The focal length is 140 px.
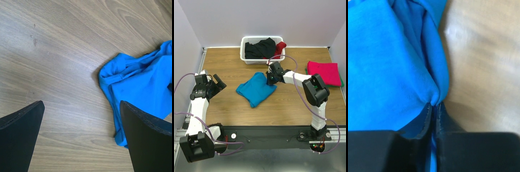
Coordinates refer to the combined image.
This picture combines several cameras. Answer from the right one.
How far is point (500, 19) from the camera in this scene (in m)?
0.114

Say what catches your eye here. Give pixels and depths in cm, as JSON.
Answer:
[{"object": "blue cloth", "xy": [376, 68], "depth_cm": 14.3}]

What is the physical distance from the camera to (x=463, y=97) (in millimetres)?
143

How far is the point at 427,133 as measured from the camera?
0.230 ft

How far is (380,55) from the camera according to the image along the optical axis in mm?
139

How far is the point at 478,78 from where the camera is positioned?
0.133 metres

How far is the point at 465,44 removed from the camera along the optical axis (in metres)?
0.129

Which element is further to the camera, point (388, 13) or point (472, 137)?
point (388, 13)

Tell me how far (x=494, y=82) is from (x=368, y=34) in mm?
127

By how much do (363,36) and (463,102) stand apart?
4.58 inches

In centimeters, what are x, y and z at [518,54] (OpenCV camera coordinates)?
(7.2, -2.7, 11.7)

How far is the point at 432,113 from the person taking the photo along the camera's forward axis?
0.112 m

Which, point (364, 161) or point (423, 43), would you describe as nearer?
point (364, 161)

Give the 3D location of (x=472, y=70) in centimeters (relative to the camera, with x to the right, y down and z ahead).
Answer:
(3.6, -1.4, 13.3)

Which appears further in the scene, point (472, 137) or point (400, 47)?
point (400, 47)

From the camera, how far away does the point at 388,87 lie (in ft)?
0.469

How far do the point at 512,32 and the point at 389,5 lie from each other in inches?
4.26
